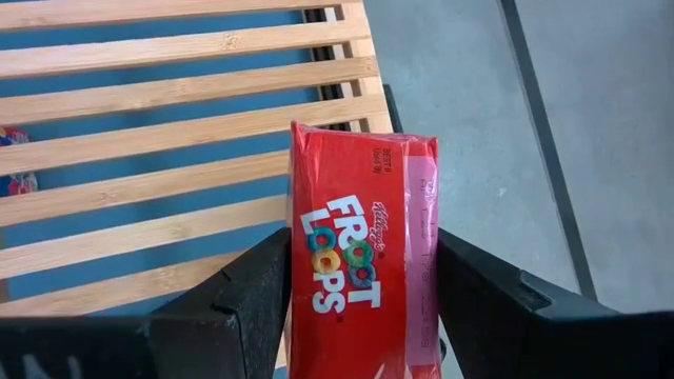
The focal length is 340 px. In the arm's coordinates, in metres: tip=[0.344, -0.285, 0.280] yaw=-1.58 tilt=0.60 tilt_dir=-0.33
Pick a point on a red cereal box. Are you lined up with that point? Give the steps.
Red cereal box: at (363, 305)
Going straight down, the gripper lands at: (367, 245)
Error right in the picture ~ -0.007 m
Error up in the picture ~ -0.016 m
Picture right, in the arm's axes = (cos(yaw), sin(yaw)) = (cos(-1.58), sin(-1.58)) = (-0.009, -1.000)
Picture up, in the arm's axes = (-sin(yaw), cos(yaw)) = (1.000, -0.009)
Move = error right * picture right + error up * picture up = -0.007 * (-0.009, -1.000) + (-0.016) * (1.000, -0.009) = (-0.016, 0.007) m
New position = tip + move = (0.344, -0.285) + (-0.016, 0.007) = (0.328, -0.278) m
Distance to move = sqrt((-0.016)**2 + 0.007**2) = 0.017 m
Lined up (within 0.02 m)? 0.017 < 0.02, so yes
